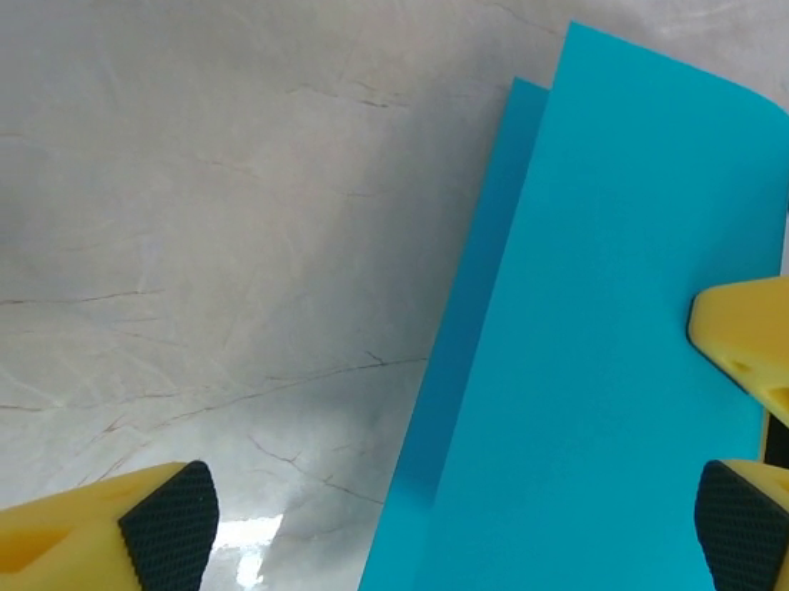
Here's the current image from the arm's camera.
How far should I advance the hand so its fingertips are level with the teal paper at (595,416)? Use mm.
Approximately 41 mm.
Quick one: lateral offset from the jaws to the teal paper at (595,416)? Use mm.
35 mm to the right.
